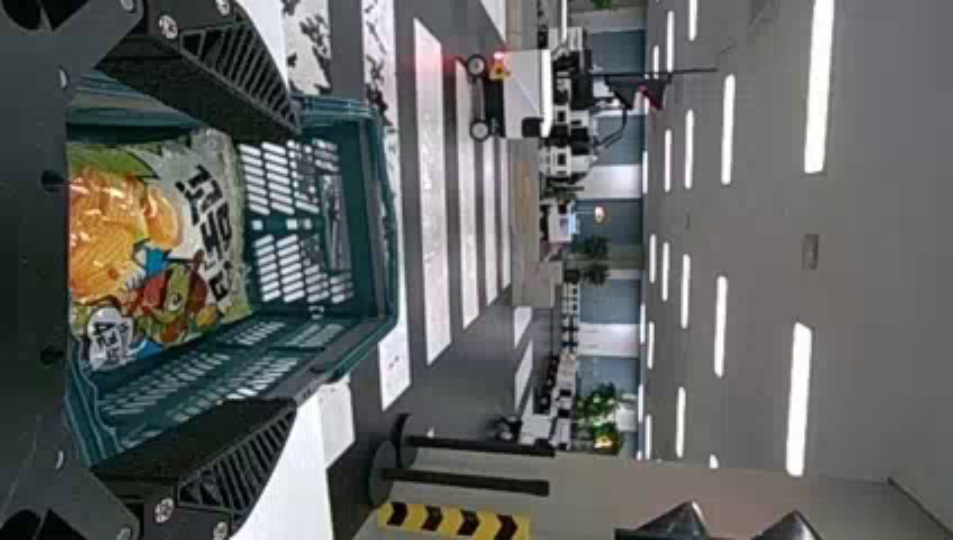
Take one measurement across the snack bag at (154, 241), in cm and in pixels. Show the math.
Physical size ~ 14.5 cm
Edge pixels: (149, 145), (161, 350)
Apparent size = sqrt((161 - 149)**2 + (350 - 145)**2) = 205 px
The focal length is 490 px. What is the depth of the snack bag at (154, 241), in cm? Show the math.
Depth = focal length * physical size / apparent size = 490 * 14.5 / 205 = 34.7 cm
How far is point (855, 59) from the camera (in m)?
3.041
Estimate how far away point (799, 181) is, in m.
3.838
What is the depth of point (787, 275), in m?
4.007
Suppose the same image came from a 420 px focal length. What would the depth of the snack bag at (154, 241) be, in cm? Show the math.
Depth = focal length * physical size / apparent size = 420 * 14.5 / 205 = 29.7 cm
